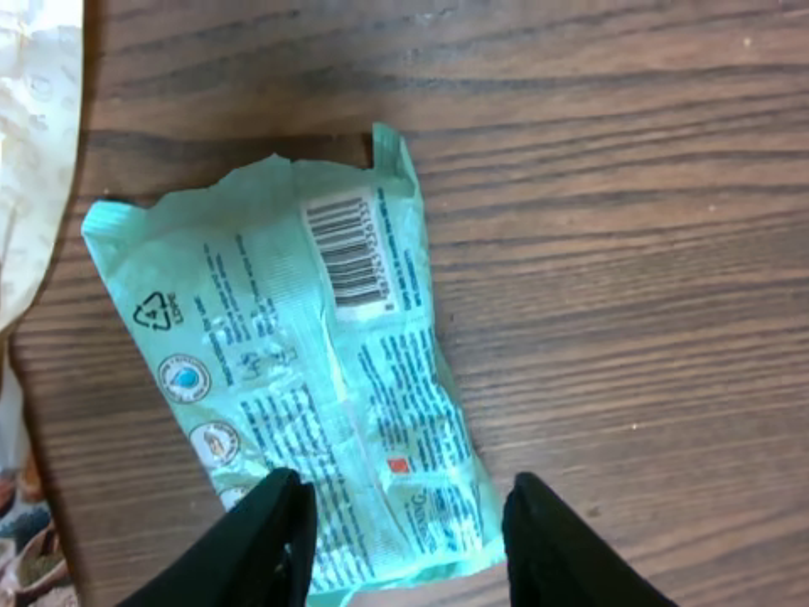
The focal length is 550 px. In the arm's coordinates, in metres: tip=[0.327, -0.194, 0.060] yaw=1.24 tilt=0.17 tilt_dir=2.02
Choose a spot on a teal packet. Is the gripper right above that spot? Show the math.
Teal packet: at (263, 272)
Where the gripper would land: (379, 384)
Offset right in the image ≈ -0.026 m
Offset up in the image ≈ 0.029 m
Image right, in the arm's axes = (cos(yaw), sin(yaw)) = (cos(1.24), sin(1.24)) = (0.325, 0.946)
Image up, in the arm's axes = (-sin(yaw), cos(yaw)) = (-0.946, 0.325)
Move = offset right * image right + offset up * image up = -0.026 * (0.325, 0.946) + 0.029 * (-0.946, 0.325) = (-0.036, -0.015) m
New position = tip + move = (0.327, -0.194) + (-0.036, -0.015) = (0.291, -0.209) m
Distance to move = sqrt((-0.036)^2 + (-0.015)^2) = 0.039 m
Lined up (within 0.02 m)? 0.039 >= 0.02, so no
